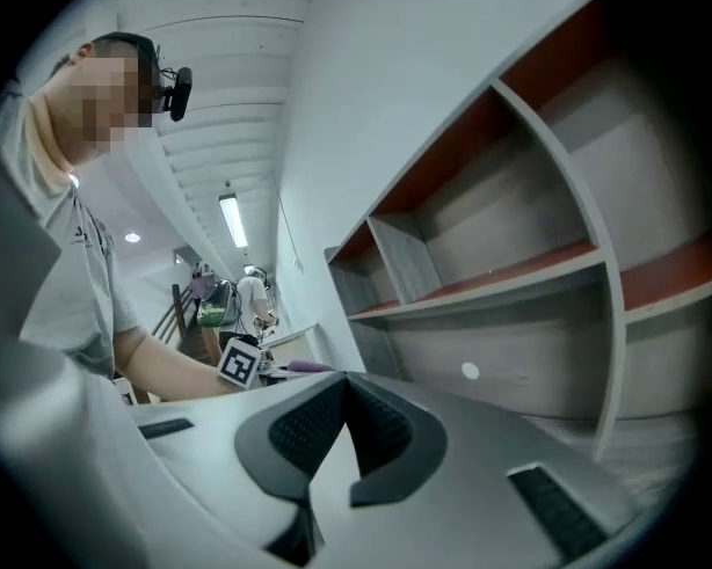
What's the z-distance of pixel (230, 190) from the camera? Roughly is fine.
165 cm from the camera.
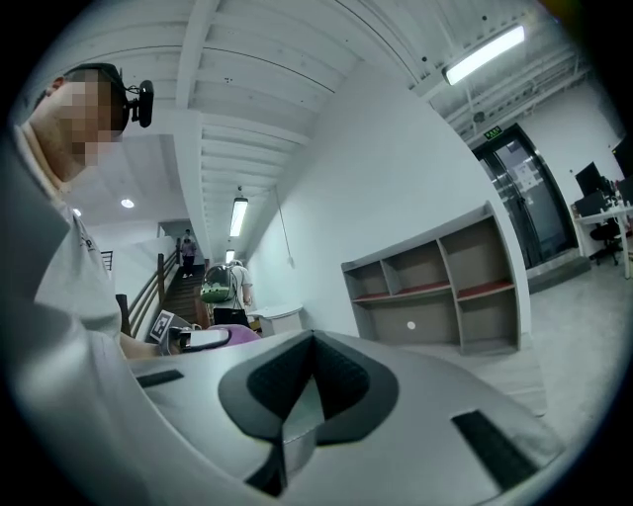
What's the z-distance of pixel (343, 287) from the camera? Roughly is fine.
123 cm from the camera.
